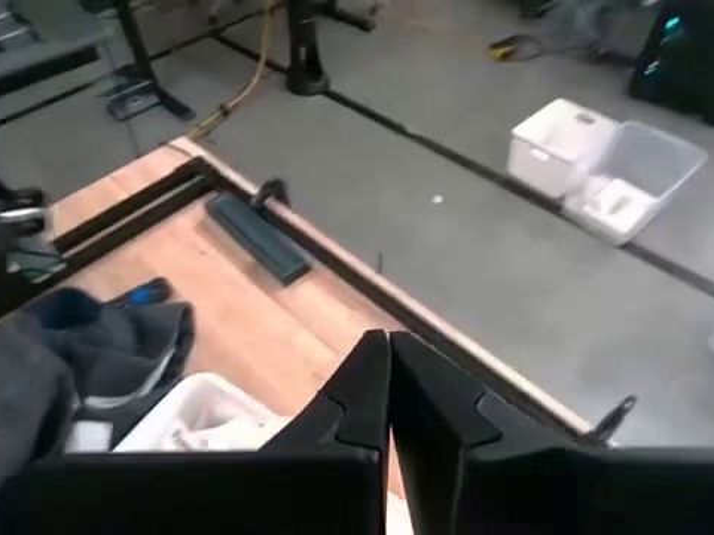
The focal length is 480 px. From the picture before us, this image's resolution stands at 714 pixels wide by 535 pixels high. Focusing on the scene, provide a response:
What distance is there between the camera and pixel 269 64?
3041 mm

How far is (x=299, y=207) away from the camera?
7.210 feet

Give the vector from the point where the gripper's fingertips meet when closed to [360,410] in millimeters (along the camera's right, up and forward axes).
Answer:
(-8, -2, -41)

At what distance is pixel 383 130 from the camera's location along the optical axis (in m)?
2.577

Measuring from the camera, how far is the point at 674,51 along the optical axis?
256.2 cm

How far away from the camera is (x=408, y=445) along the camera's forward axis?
3.42 inches

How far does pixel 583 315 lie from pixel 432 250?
623 mm

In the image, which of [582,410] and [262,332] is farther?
[582,410]

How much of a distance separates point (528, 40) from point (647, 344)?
2316 mm

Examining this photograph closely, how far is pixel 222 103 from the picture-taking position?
2.757 meters

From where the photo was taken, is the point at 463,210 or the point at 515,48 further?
the point at 515,48

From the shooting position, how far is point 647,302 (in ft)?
6.043

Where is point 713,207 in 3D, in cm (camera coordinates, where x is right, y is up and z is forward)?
(158.8, 26.9, 217.9)

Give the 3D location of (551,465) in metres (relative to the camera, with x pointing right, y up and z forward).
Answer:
(0.017, -0.017, 0.042)

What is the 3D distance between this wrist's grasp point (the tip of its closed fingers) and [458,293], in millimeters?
1809

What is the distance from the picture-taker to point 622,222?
1993mm

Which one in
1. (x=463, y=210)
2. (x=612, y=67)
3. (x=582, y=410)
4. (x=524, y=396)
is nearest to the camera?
(x=524, y=396)

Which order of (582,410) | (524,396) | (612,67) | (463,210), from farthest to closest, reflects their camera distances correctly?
1. (612,67)
2. (463,210)
3. (582,410)
4. (524,396)

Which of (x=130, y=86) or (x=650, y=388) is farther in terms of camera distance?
(x=130, y=86)

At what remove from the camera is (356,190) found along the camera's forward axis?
7.428ft

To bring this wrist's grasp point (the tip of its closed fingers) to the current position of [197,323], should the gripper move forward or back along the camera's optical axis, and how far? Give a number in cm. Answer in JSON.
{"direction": "forward", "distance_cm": 57.8}

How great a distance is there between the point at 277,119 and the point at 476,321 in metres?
1.601

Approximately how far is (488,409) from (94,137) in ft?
9.781

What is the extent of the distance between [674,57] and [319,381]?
2888 mm

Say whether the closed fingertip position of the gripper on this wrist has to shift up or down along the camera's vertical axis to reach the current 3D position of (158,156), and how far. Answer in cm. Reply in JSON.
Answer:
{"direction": "up", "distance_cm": 23.2}

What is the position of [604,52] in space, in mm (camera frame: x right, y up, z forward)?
(1531, 1333, 3015)

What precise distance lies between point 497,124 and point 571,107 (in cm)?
39.7
